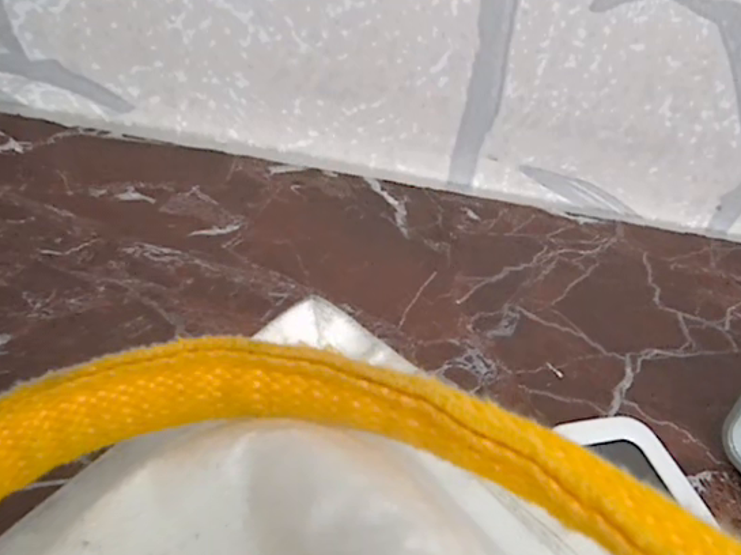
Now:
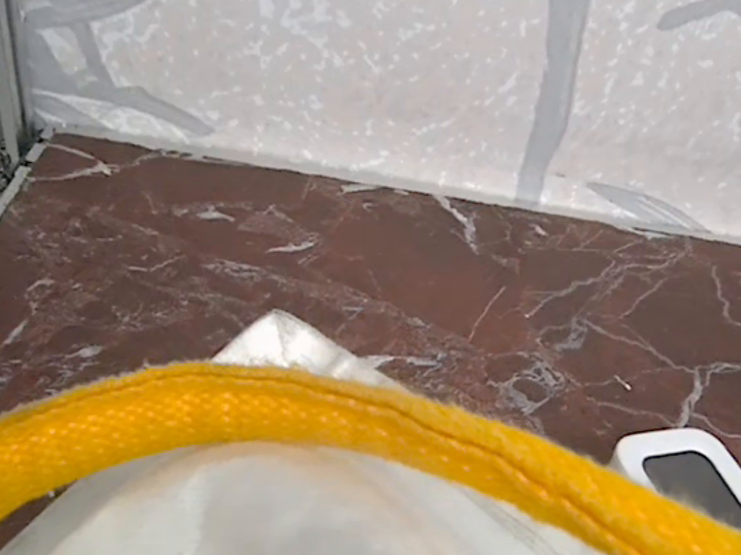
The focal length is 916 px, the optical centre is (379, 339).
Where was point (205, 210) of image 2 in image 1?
[124, 190]
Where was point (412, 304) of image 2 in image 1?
[341, 289]
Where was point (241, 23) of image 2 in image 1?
out of view
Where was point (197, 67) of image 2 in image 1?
[116, 40]
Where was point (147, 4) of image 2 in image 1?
out of view
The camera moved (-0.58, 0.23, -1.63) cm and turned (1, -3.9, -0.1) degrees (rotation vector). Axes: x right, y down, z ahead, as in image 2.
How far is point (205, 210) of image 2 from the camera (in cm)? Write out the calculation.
In image 1: (124, 190)
Lens distortion: small, but non-square pixels can throw off triangulation
Depth ~ 60.5 cm
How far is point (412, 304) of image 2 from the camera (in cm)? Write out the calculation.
In image 1: (341, 289)
Lens distortion: small
Corrected for the turn = (341, 289) rotated by (-1, 3.9, 0.1) degrees = (403, 305)
Shift in x = 403 - 412 = -9 px, too small to triangulate
Depth ~ 56.8 cm
